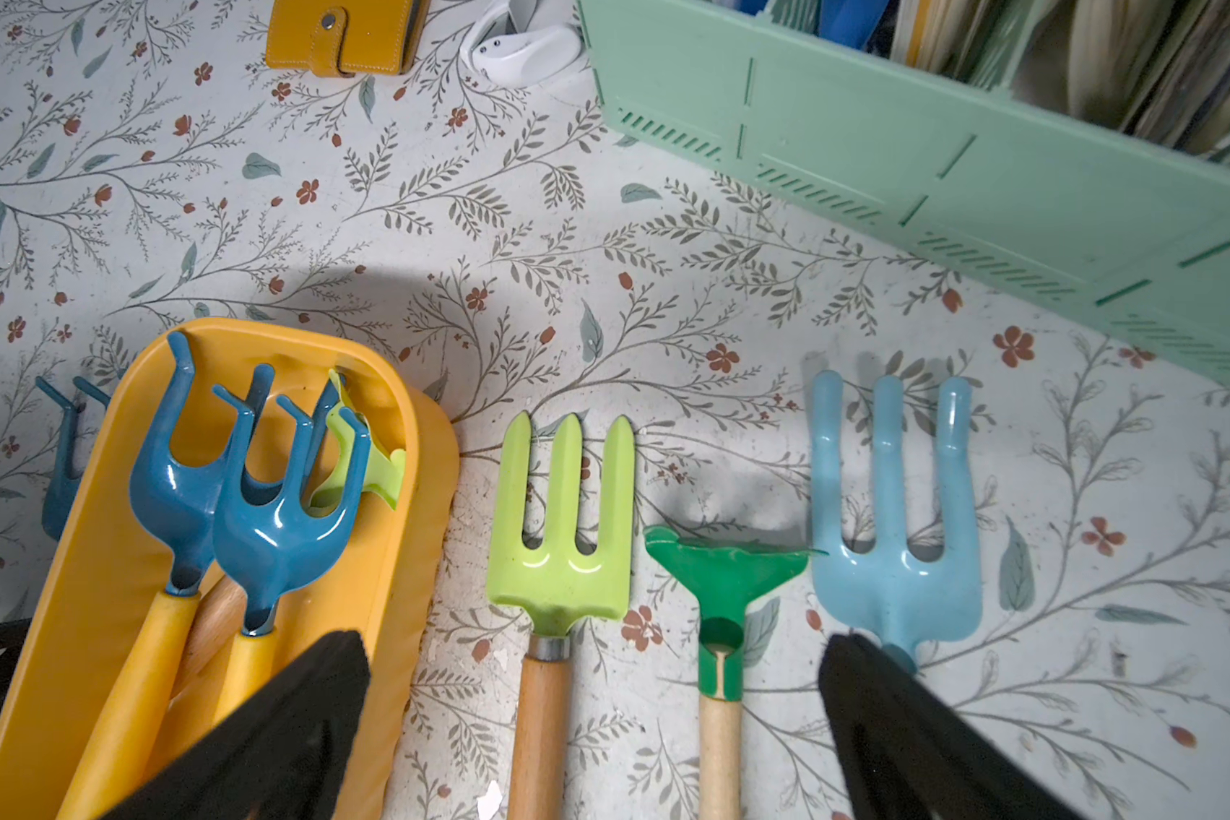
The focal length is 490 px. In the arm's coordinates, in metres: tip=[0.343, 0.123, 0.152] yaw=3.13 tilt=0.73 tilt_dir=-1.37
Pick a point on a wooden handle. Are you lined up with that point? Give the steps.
Wooden handle: pixel (544, 686)
Where the gripper would land, going straight down: (659, 573)
Error right in the picture: about -0.050 m
Error up in the picture: about -0.044 m
Picture right, in the arm's axes = (cos(yaw), sin(yaw)) = (cos(3.13), sin(3.13)) = (-1.000, 0.012)
Picture up, in the arm's axes = (-sin(yaw), cos(yaw)) = (-0.012, -1.000)
Move = error right * picture right + error up * picture up = -0.050 * (-1.000, 0.012) + (-0.044) * (-0.012, -1.000) = (0.051, 0.043) m
Target = tip + move = (0.343, 0.123) + (0.051, 0.043) = (0.394, 0.166) m
Distance to move = sqrt(0.051^2 + 0.043^2) = 0.067 m
Lined up (within 0.02 m)? 0.067 >= 0.02, so no
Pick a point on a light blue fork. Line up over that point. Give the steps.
Light blue fork: pixel (896, 596)
Where the gripper would land, going straight down: (659, 573)
Error right in the picture: about 0.102 m
Error up in the picture: about -0.006 m
Picture right, in the arm's axes = (cos(yaw), sin(yaw)) = (cos(3.13), sin(3.13)) = (-1.000, 0.012)
Picture up, in the arm's axes = (-sin(yaw), cos(yaw)) = (-0.012, -1.000)
Move = error right * picture right + error up * picture up = 0.102 * (-1.000, 0.012) + (-0.006) * (-0.012, -1.000) = (-0.102, 0.007) m
Target = tip + move = (0.343, 0.123) + (-0.102, 0.007) = (0.241, 0.130) m
Distance to move = sqrt((-0.102)^2 + 0.007^2) = 0.102 m
Lined up already (within 0.02 m)? 0.102 >= 0.02, so no
